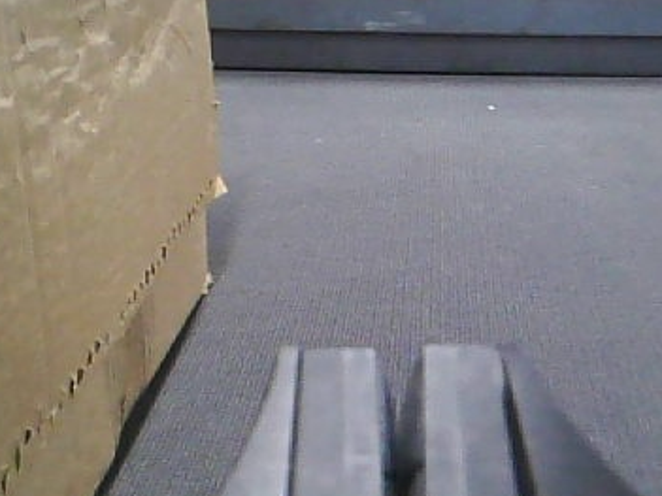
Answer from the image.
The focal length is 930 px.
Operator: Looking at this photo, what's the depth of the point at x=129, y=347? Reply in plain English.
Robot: From the look of it, the point at x=129, y=347 is 37.1cm from the camera.
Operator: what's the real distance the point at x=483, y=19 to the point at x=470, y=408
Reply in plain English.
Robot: The Euclidean distance from the point at x=483, y=19 to the point at x=470, y=408 measures 80.1cm.
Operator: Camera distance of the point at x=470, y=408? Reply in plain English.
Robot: From the lens, the point at x=470, y=408 is about 9.9cm away.
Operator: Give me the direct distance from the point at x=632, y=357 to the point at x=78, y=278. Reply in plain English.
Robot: In the real scene, the point at x=632, y=357 and the point at x=78, y=278 are separated by 25.1cm, point to point.
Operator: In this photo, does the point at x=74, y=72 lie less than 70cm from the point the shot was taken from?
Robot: Yep.
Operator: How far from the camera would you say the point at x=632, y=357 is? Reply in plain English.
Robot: The range from the camera to the point at x=632, y=357 is 42.4cm.
